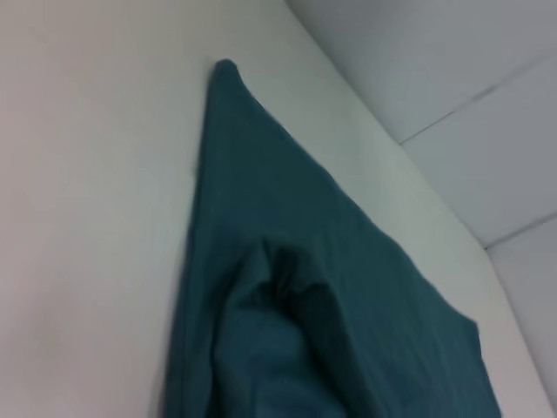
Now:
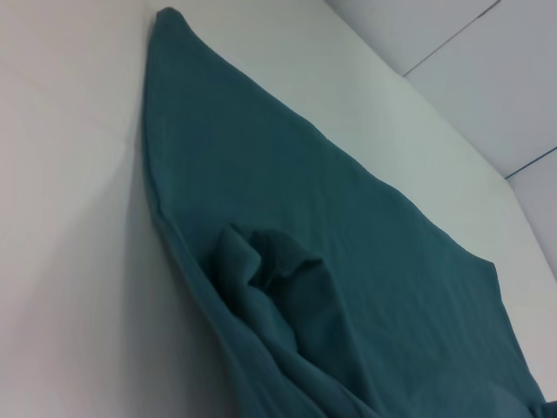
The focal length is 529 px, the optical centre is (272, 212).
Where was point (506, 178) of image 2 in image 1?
[485, 248]
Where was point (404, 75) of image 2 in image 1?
[400, 143]
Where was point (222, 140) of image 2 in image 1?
[259, 175]
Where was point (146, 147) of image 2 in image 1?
[204, 171]
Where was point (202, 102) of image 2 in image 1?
[244, 141]
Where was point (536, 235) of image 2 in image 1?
[511, 304]
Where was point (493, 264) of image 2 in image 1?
[475, 322]
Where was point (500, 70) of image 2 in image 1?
[487, 148]
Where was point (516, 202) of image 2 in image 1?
[493, 272]
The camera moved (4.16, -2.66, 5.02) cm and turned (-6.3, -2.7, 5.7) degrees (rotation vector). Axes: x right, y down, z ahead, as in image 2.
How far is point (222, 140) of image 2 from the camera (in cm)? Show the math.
Same point in image 1: (259, 175)
Lens distortion: small
Corrected for the turn = (259, 175) rotated by (6.3, 2.7, -5.7) degrees = (277, 116)
Parallax in x = 277 - 222 = 55 px
Pixels from centre = 277 - 272 = 5 px
Depth = (focal length × move right - pixels from centre × move ahead) / parallax = (529 × 4.16 - 5 × 5.02) / 55 = (2200.64 - 25.1) / 55 = 2175.54 / 55 = 39.6 cm
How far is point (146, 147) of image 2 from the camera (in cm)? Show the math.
Same point in image 1: (204, 171)
Lens distortion: small
Corrected for the turn = (204, 171) rotated by (6.3, 2.7, -5.7) degrees = (222, 118)
Parallax in x = 222 - 146 = 76 px
Pixels from centre = 222 - 272 = -50 px
Depth = (focal length × move right - pixels from centre × move ahead) / parallax = (529 × 4.16 - (-50) × 5.02) / 76 = (2200.64 - (-251)) / 76 = 2451.64 / 76 = 32.3 cm
